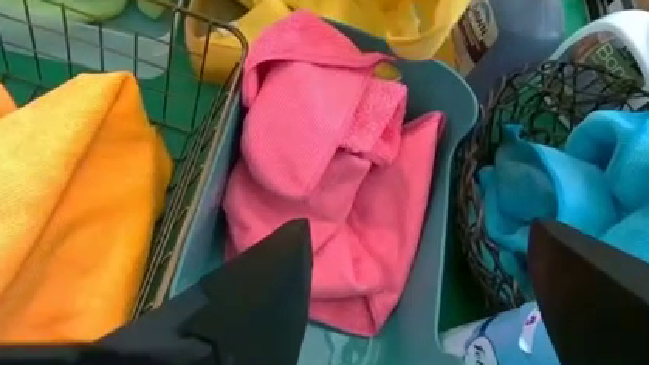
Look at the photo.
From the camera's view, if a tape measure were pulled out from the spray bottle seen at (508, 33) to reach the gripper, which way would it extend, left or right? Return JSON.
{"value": "left"}
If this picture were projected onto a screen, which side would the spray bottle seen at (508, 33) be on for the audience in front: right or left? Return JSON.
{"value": "right"}
